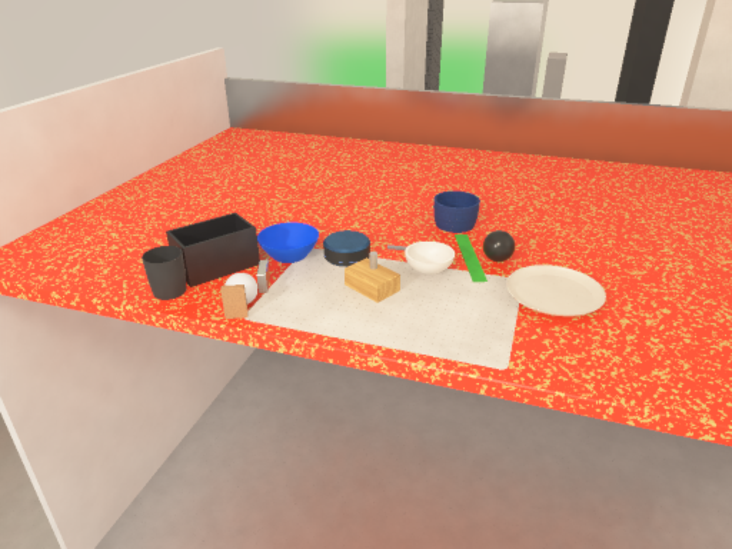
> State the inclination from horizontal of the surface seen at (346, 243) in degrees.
2
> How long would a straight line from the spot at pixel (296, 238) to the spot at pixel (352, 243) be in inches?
5.0
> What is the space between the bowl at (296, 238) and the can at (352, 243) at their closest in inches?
0.4
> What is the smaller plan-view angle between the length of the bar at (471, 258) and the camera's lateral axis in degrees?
88
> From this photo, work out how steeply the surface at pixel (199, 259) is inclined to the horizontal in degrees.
90
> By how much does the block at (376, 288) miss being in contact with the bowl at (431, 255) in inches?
1.9
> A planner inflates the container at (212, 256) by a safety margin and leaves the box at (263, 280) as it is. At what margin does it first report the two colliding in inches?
1.7
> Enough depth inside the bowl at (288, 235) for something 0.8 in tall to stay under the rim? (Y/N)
Y
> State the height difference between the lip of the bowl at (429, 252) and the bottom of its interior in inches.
1.2
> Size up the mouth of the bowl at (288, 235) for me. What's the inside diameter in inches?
4.3
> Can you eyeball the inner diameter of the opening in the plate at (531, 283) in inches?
5.9
